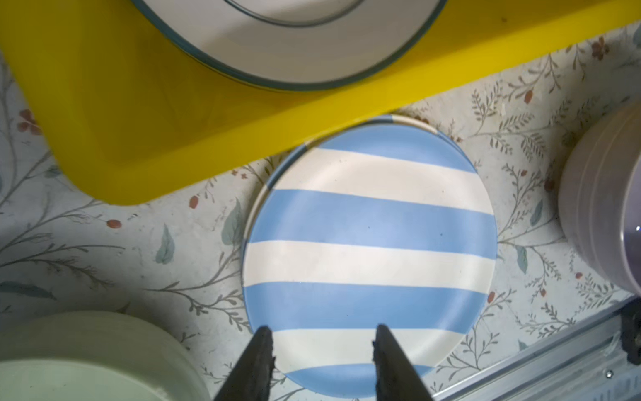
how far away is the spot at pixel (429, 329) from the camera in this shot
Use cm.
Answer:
24.4
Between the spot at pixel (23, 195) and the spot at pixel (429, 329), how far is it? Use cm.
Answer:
29.8
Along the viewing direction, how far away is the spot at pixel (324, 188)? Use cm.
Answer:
20.1
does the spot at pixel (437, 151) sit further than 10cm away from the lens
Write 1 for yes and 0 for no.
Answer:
1
